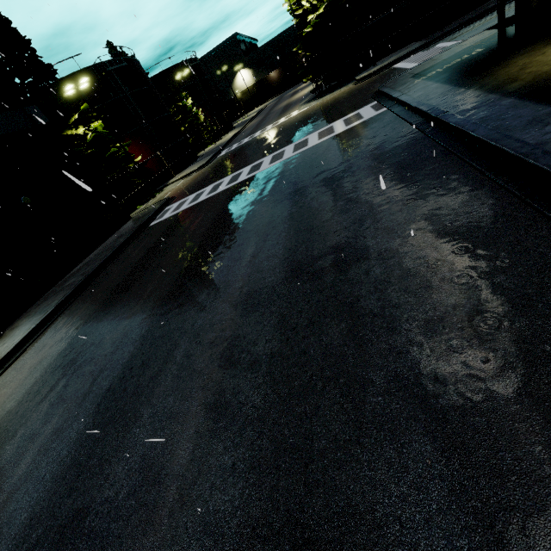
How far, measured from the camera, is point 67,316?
35.2 feet

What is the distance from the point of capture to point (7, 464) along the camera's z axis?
5277mm

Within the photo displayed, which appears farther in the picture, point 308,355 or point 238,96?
point 238,96

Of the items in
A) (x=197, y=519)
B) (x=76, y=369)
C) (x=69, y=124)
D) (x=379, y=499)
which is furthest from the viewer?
(x=69, y=124)

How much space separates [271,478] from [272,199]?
28.2 ft

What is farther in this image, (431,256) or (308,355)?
(431,256)

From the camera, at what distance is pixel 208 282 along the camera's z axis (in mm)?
7207

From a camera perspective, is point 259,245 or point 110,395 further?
point 259,245

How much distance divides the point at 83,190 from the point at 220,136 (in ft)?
125

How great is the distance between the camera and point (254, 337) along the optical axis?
4.77 metres

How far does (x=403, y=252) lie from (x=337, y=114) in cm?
1506

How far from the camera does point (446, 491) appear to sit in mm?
2246

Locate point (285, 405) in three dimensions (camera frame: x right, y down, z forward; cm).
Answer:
(13, 165, 351)

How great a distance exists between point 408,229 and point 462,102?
5655mm

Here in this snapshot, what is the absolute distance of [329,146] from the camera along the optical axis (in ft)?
38.7

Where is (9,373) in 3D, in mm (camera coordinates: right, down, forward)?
(-8682, 3184, 8977)

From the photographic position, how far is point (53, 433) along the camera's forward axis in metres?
5.34

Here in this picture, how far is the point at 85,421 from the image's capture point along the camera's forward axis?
16.9 feet

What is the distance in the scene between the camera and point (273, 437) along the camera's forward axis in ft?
10.7

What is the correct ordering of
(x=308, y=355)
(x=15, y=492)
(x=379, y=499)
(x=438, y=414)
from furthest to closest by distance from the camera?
1. (x=15, y=492)
2. (x=308, y=355)
3. (x=438, y=414)
4. (x=379, y=499)

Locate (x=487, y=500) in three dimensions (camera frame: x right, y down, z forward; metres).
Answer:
(1.62, 1.72, 2.11)

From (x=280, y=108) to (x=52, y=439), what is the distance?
44.3 metres

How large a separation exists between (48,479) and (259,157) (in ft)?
56.7
